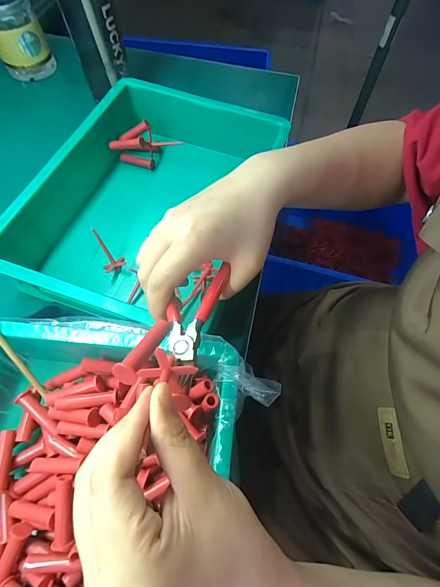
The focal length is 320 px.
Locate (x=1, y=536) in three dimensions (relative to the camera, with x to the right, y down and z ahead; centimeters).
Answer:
(-18.4, 20.6, 29.3)

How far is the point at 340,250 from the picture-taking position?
1.231 metres

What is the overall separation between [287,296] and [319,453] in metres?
0.271

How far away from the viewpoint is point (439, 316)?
17.4 centimetres

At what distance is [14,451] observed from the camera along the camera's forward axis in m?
0.322

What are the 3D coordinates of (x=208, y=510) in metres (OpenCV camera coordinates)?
(-0.005, 0.102, 0.154)

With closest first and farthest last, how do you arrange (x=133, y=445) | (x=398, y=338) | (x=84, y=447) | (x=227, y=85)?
(x=133, y=445), (x=398, y=338), (x=84, y=447), (x=227, y=85)

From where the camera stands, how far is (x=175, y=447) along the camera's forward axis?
16.2cm

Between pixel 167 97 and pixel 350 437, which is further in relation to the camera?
pixel 167 97

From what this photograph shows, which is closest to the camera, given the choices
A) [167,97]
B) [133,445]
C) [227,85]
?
[133,445]

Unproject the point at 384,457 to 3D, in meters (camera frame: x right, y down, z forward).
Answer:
(0.160, 0.157, 0.301)

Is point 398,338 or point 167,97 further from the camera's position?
point 167,97

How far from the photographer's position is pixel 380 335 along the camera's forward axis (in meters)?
0.326

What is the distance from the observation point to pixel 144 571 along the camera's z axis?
5.06 inches

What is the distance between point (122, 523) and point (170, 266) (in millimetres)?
148

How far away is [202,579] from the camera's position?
0.139 m

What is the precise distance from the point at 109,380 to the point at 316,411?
226mm

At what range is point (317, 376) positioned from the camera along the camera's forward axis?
0.376 metres

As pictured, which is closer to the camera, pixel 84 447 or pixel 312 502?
pixel 84 447

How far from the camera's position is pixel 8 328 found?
0.318 m

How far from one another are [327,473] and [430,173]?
32.6 centimetres

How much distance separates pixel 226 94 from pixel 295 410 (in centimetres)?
63.3

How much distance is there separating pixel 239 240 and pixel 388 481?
26.9 centimetres
